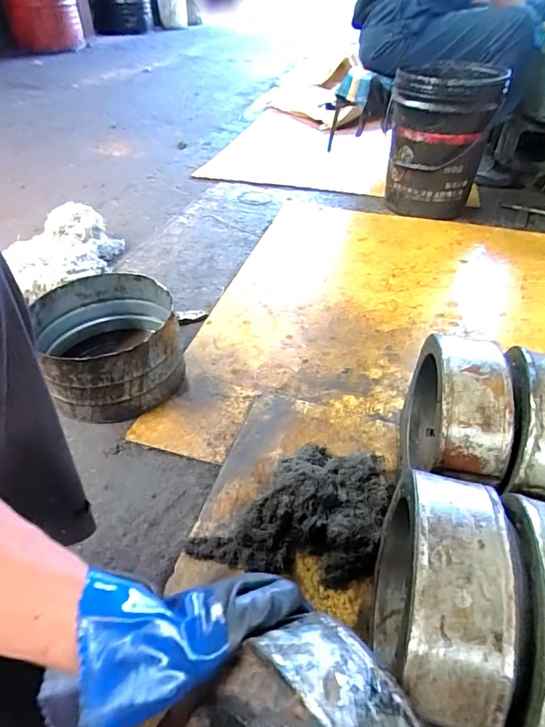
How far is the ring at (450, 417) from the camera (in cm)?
61.4
